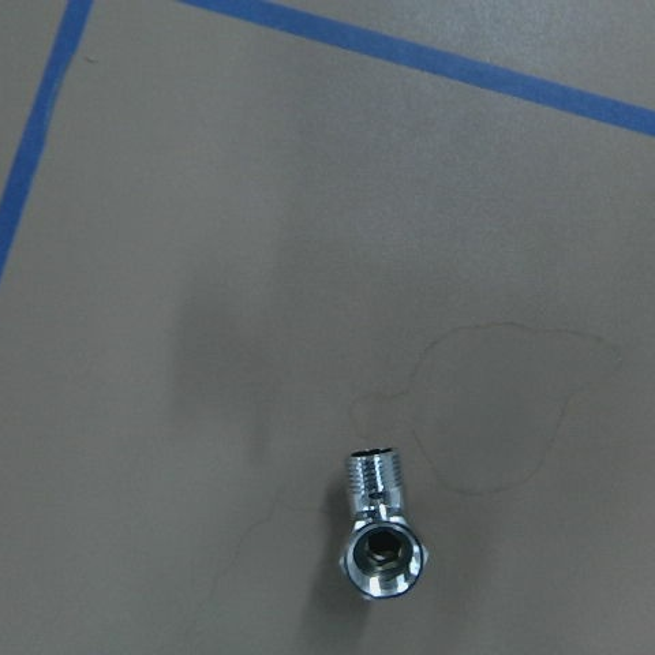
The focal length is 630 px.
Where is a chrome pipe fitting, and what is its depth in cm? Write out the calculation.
Position in the image: (384, 558)
Edges: (352, 453), (394, 595)
Size in the image = √((394 - 352)² + (595 - 453)²) = 148 px
Physical size ≈ 4.7 cm
Distance from the camera = focal length · physical size / size in the image = 630 · 4.7 / 148 = 20.0 cm
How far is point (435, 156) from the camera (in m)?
0.25
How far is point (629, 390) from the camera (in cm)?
24.9
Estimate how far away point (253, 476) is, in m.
0.25
